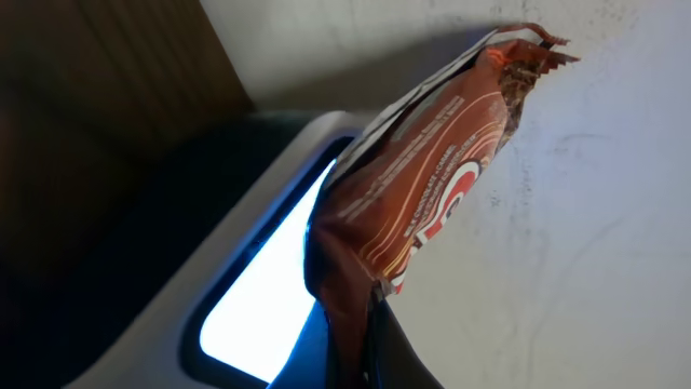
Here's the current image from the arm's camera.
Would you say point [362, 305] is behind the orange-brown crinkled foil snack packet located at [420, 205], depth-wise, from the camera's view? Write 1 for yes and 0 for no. 0
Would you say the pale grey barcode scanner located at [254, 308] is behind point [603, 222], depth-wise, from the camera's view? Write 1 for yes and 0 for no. 0
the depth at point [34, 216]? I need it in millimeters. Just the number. 113
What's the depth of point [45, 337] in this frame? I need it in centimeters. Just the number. 8.9
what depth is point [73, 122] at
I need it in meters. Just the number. 0.123
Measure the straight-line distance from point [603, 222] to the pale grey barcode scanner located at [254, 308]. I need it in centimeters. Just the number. 17.8
